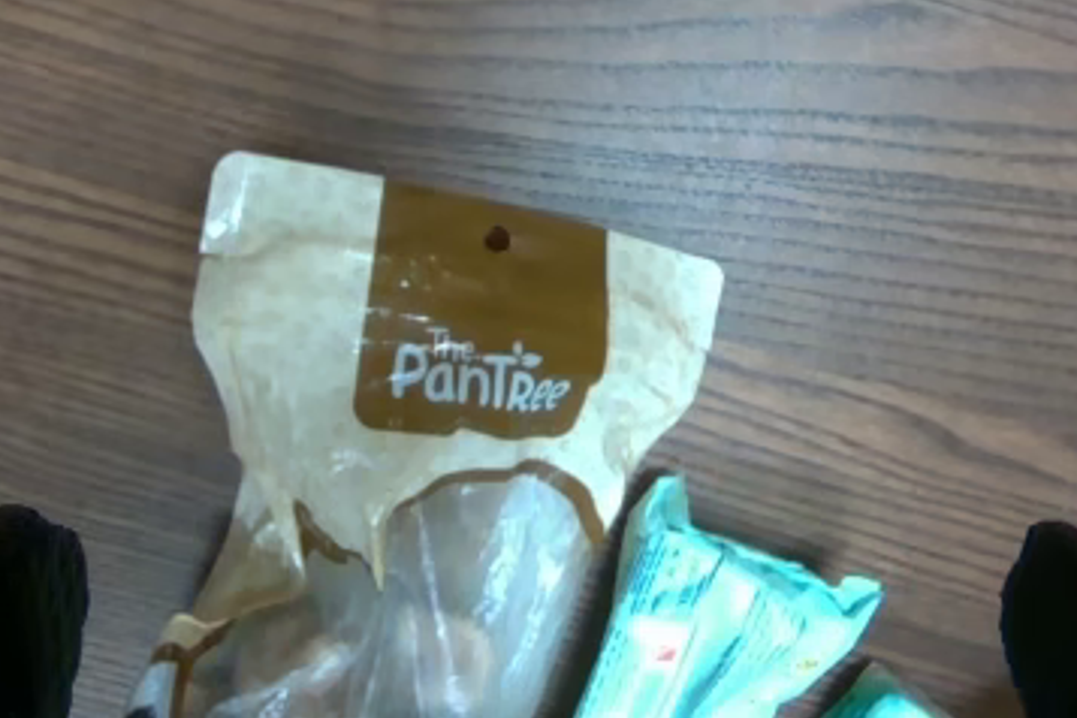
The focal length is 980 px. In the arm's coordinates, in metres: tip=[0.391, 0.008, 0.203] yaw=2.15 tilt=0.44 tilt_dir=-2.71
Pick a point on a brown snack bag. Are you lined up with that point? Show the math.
Brown snack bag: pixel (454, 342)
Spot straight below the gripper: (485, 339)
Error right in the picture ≈ -0.008 m
Error up in the picture ≈ -0.001 m
Picture right, in the arm's axes = (cos(yaw), sin(yaw)) = (cos(2.15), sin(2.15)) = (-0.547, 0.837)
Picture up, in the arm's axes = (-sin(yaw), cos(yaw)) = (-0.837, -0.547)
Move = error right × picture right + error up × picture up = -0.008 × (-0.547, 0.837) + (-0.001) × (-0.837, -0.547) = (0.005, -0.006) m
Target = tip + move = (0.391, 0.008) + (0.005, -0.006) = (0.396, 0.002) m
Length of the move = √(0.005² + (-0.006)²) = 0.008 m
Lined up (within 0.02 m)? 0.008 < 0.02, so yes
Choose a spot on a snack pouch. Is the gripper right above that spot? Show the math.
Snack pouch: pixel (728, 629)
Spot straight below the gripper: (485, 339)
Error right in the picture ≈ 0.071 m
Error up in the picture ≈ -0.085 m
Picture right, in the arm's axes = (cos(yaw), sin(yaw)) = (cos(2.15), sin(2.15)) = (-0.547, 0.837)
Picture up, in the arm's axes = (-sin(yaw), cos(yaw)) = (-0.837, -0.547)
Move = error right × picture right + error up × picture up = 0.071 × (-0.547, 0.837) + (-0.085) × (-0.837, -0.547) = (0.032, 0.106) m
Target = tip + move = (0.391, 0.008) + (0.032, 0.106) = (0.423, 0.114) m
Length of the move = √(0.032² + 0.106²) = 0.111 m
Lined up (within 0.02 m)? 0.111 ≥ 0.02, so no
